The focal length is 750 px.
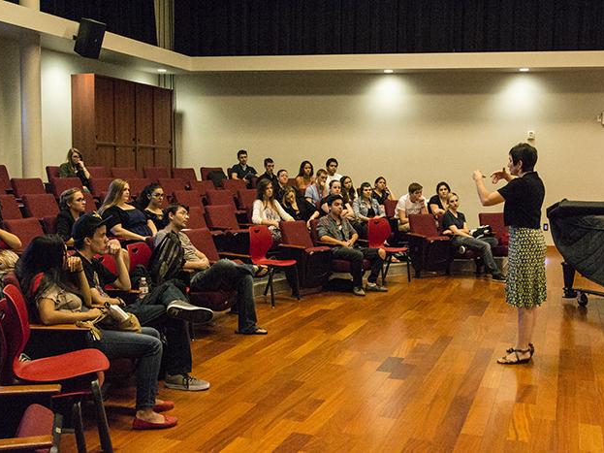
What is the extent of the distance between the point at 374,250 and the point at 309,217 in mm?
1136

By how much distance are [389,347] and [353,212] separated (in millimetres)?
3777

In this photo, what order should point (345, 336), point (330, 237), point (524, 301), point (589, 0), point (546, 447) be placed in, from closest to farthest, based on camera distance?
point (546, 447) → point (524, 301) → point (345, 336) → point (330, 237) → point (589, 0)

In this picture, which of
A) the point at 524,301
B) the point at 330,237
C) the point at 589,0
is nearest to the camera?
the point at 524,301

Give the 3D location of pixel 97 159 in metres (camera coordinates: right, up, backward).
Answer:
(-2.92, 0.96, -10.78)

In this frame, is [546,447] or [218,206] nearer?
[546,447]

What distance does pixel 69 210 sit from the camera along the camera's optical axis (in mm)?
5822

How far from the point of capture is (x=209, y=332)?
5.65 m

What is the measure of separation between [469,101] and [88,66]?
604 cm

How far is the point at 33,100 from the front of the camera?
31.3ft

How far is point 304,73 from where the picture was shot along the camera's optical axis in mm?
12680

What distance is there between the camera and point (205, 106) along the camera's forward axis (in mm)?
13415

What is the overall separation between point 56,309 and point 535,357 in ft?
10.4

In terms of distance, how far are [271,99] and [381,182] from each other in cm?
375

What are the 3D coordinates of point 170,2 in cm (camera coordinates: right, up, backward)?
(-226, 384, -1291)

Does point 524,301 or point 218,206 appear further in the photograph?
point 218,206

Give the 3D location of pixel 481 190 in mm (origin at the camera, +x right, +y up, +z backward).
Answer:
(1128, 226, -4712)

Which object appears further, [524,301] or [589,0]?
[589,0]

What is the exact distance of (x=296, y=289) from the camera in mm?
7146

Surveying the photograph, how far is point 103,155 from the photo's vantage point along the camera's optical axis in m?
10.9

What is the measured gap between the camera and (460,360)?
4971mm

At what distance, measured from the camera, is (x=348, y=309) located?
6686 mm

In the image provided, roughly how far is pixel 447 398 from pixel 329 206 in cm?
395
